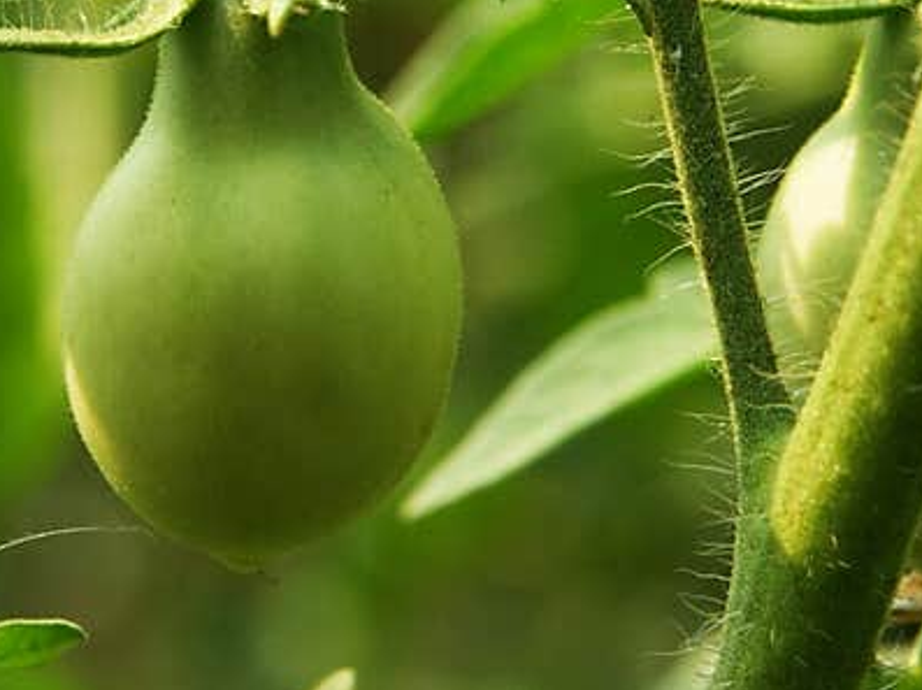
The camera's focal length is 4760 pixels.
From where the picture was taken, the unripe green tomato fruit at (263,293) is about 33.0 cm away.
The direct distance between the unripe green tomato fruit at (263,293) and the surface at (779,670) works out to 4.4 cm.
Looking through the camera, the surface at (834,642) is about 32.3 cm away.
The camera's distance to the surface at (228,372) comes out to 33.1 cm.
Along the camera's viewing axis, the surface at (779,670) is 32.5 cm out.
